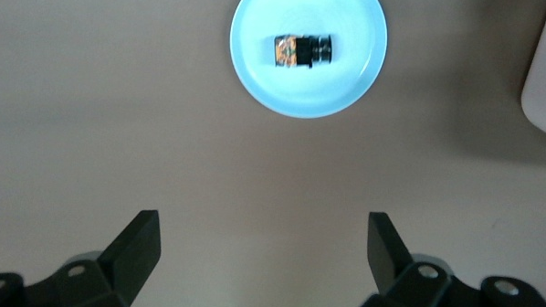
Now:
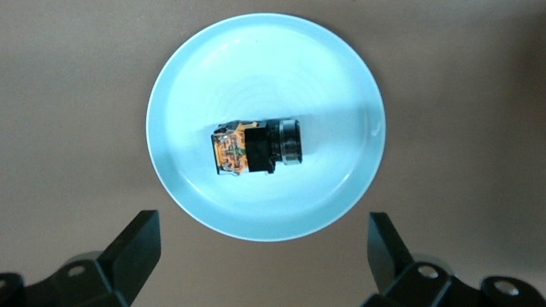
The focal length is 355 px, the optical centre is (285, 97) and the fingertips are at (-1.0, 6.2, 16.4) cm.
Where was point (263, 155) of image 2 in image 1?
[307, 54]
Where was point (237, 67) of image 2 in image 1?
out of view
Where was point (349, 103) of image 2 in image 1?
[364, 27]
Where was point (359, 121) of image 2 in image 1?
[369, 39]
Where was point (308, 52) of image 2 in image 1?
out of view
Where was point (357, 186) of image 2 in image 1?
[363, 85]
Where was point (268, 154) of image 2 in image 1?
[310, 55]
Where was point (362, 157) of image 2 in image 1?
[369, 65]
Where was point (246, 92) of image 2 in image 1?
[297, 15]
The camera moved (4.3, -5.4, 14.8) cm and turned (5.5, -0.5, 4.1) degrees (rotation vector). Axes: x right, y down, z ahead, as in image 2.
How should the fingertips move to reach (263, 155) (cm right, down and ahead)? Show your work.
Same point in image 1: (307, 54)
Lens distortion: small
With the camera's turn undone = (307, 54) rotated by (-5.5, 0.5, -4.1) degrees = (308, 87)
Parallax in y = 87 − 155 = -68 px
Pixels from centre = 87 − 97 = -10 px
Depth = (focal length × move down − pixels from centre × move ahead) ÷ parallax = (355 × (-5.4) − (-10) × 14.8) ÷ (-68) = (-1917 − (-148)) ÷ (-68) = -1769 ÷ (-68) = 26.0 cm
Right of the camera = (x − centre x) × depth ÷ focal length = (263 − 285) × 26.0 ÷ 355 = -1.6 cm
Down from the camera = (y − centre y) × depth ÷ focal length = (155 − 97) × 26.0 ÷ 355 = 4.2 cm
Offset = (right, down, depth) − fingertips = (-1.6, 4.2, 26.0) − (-1.0, 6.2, 16.4) = (-0.6, -2.0, 9.6) cm
Between the fingers? no
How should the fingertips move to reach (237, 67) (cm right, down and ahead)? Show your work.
Same point in image 1: out of view, so can't triangulate
Estimated depth ≈ 27.9 cm
Right of the camera = (x − centre x) × depth ÷ focal length = (237 − 285) × 27.9 ÷ 355 = -3.8 cm
Down from the camera = (y − centre y) × depth ÷ focal length = (67 − 97) × 27.9 ÷ 355 = -2.4 cm
Offset = (right, down, depth) − fingertips = (-3.8, -2.4, 27.9) − (-1.0, 6.2, 16.4) = (-2.8, -8.6, 11.5) cm
Between the fingers? no
